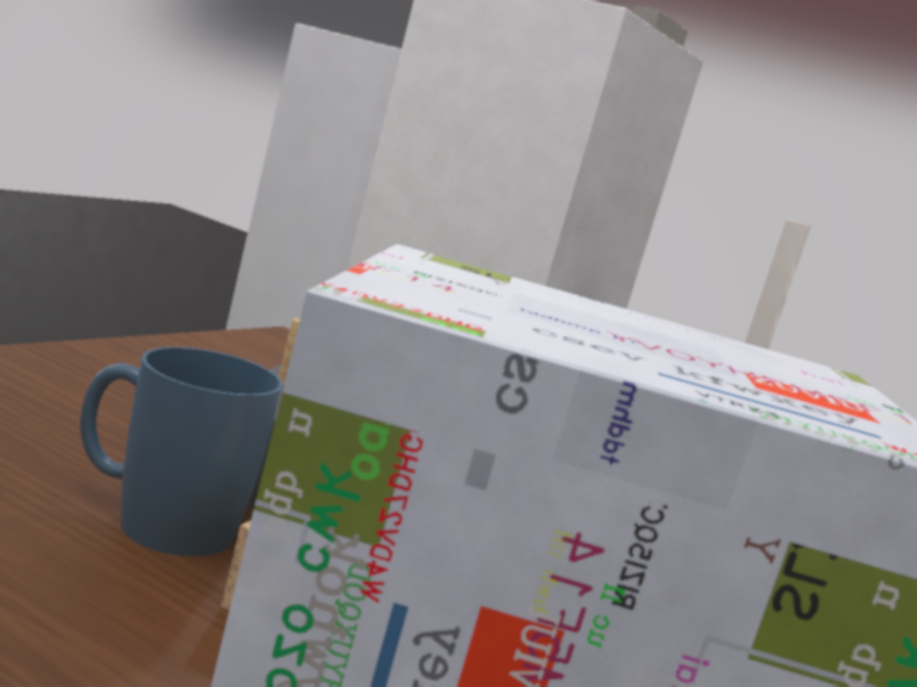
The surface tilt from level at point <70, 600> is 0°.
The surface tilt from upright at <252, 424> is 1°.
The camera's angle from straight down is 78°.
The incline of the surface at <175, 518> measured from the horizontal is 83°.
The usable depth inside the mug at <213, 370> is 4.1 in.
